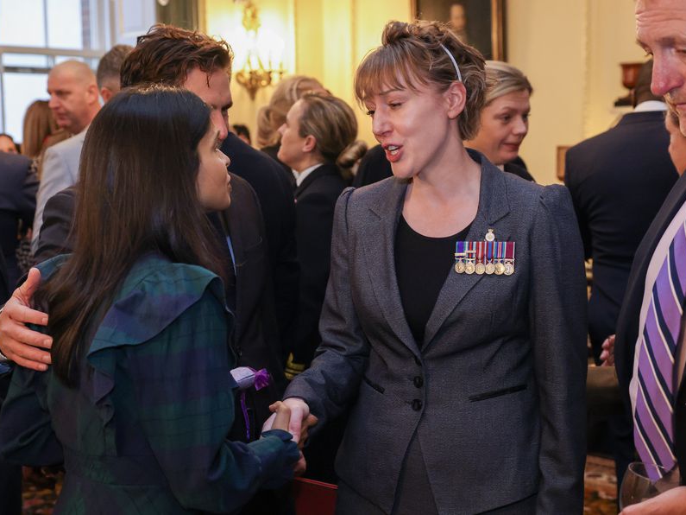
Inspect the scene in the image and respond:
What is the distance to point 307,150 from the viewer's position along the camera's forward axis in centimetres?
425

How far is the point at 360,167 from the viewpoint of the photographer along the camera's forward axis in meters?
3.92

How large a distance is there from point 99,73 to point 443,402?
9.83 feet

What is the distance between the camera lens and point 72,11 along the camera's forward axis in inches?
382

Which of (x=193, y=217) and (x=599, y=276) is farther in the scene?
(x=599, y=276)

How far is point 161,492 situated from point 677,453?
0.99 metres

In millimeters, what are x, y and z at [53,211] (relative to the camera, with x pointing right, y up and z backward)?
(-760, 121, -2345)

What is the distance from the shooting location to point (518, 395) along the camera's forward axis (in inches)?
81.5

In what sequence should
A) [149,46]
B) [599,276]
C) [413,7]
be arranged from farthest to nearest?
[413,7], [599,276], [149,46]

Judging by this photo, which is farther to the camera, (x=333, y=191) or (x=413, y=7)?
(x=413, y=7)

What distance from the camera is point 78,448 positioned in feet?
5.69

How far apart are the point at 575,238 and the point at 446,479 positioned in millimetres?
635

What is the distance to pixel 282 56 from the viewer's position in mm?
9808

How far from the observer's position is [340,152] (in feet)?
14.1

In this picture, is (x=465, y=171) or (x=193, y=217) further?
(x=465, y=171)

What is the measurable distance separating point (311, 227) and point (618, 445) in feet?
4.89

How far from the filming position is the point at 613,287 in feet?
11.8

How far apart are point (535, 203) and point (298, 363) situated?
1.66 meters

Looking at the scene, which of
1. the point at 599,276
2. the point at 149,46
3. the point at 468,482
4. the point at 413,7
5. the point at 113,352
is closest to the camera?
the point at 113,352

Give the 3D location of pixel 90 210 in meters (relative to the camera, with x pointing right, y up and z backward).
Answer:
(-0.49, 0.09, -1.74)

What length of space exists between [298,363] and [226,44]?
1.38 metres

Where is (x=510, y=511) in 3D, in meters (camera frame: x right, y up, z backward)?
(0.38, -0.58, -2.04)

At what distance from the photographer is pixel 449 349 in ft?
6.74
